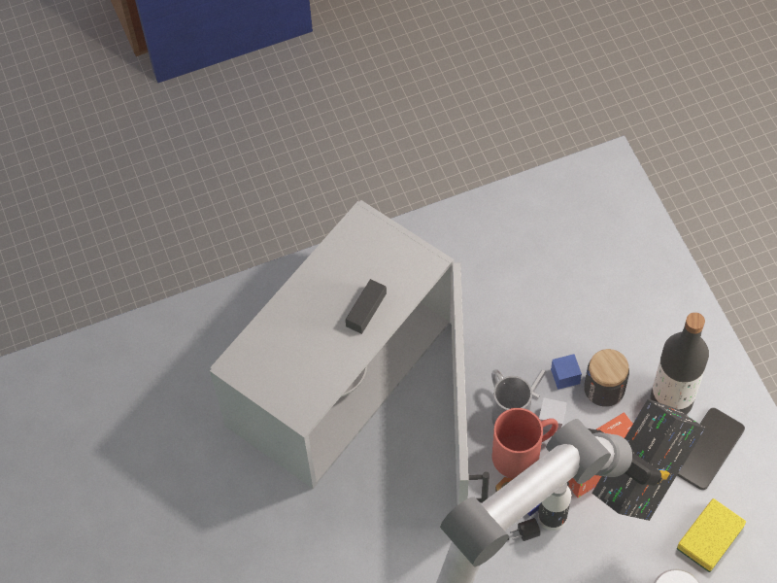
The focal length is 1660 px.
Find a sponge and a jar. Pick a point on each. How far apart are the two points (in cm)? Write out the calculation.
Sponge: at (711, 534), depth ≈ 276.8 cm
Jar: at (606, 377), depth ≈ 283.3 cm
Offset in the image plane ≈ 30.7 cm
Depth offset = 283.3 − 276.8 = 6.5 cm
Distance = √(offset in the image plane² + depth offset²) = √(30.7² + 6.5²) = 31.4 cm
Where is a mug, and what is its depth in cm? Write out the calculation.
Position in the image: (519, 440)
Edges: (498, 469), (534, 413)
Span in the image = √((534 − 498)² + (469 − 413)²) = 67 px
Real span ≈ 11.9 cm
Depth = focal length × real span ÷ span in the image = 1660 × 11.9 ÷ 67 = 294.8 cm
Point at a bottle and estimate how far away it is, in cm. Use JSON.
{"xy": [555, 509], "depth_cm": 271.9}
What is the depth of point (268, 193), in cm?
387.5
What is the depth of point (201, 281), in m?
3.769
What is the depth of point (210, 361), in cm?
297.2
